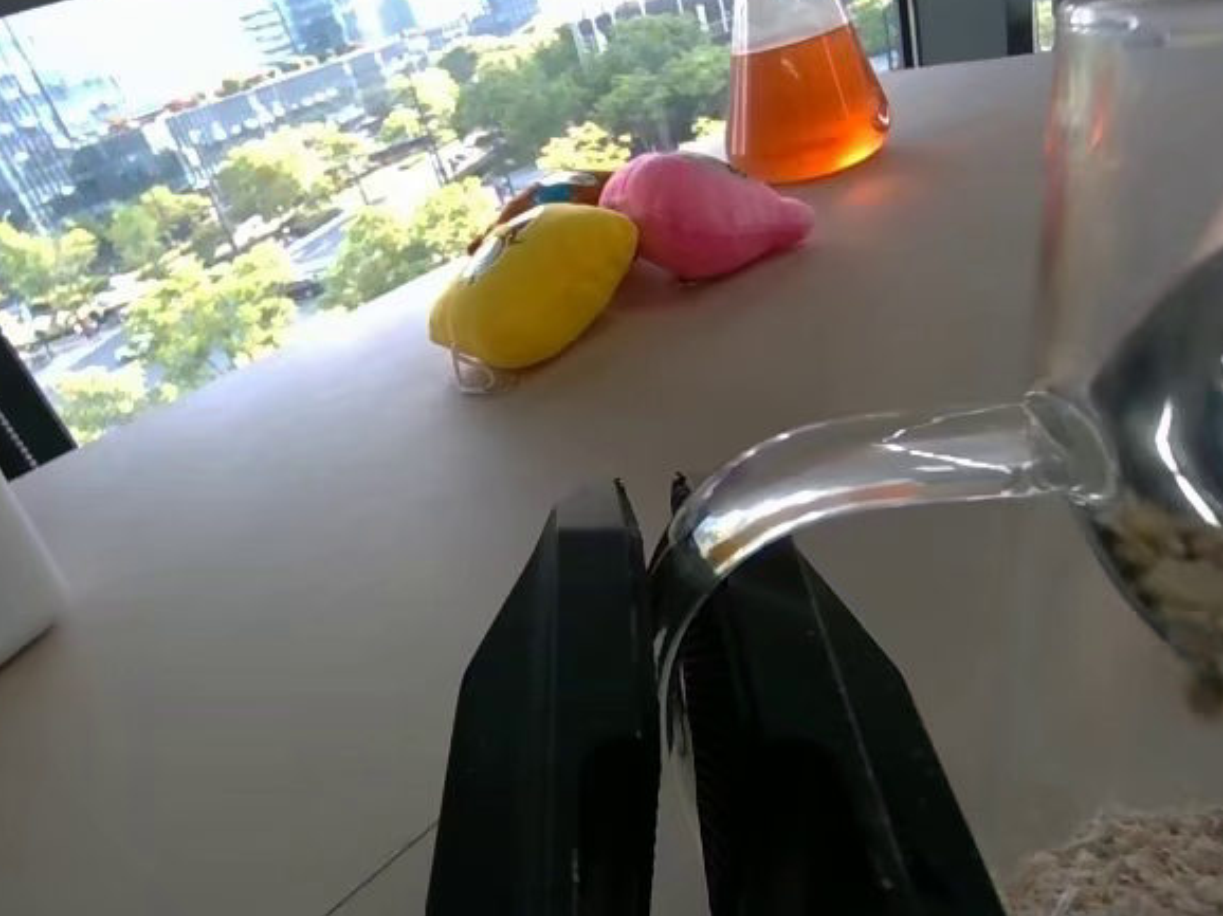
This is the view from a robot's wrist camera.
Question: Which 3D move takes the pink soft toy located at (x=709, y=221) to the yellow soft toy located at (x=549, y=267), stated as camera left/right, up/down and forward/back distances? I need it in centimetres. Use signs: + is right and down and forward.
Answer: (-7.0, +2.4, -1.6)

Question: Is a gripper opening of 11 centimetres too small to fit around the yellow soft toy located at (x=549, y=267)?
Answer: No

Question: Is the pink soft toy located at (x=709, y=221) wider than what fits between fingers that open to 2.2 centimetres?
Answer: Yes

